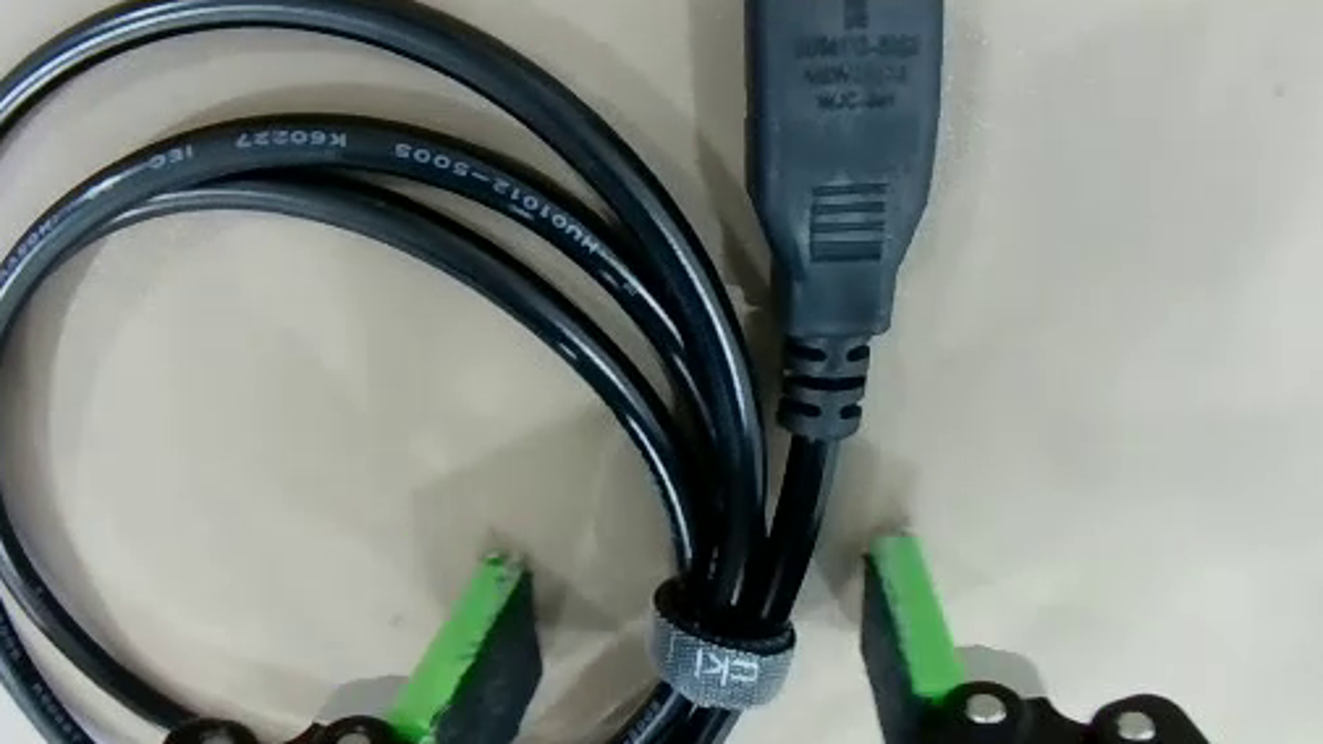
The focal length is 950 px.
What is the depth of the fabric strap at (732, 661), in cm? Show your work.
True size ≈ 2.1 cm
Edge pixels: (654, 632), (784, 680)
Size in pixels = √((784 - 654)² + (680 - 632)²) = 139 px
Distance = focal length · true size / size in pixels = 950 · 2.1 / 139 = 14.4 cm
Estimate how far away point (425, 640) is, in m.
0.151
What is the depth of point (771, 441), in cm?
13.9
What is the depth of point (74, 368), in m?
0.125
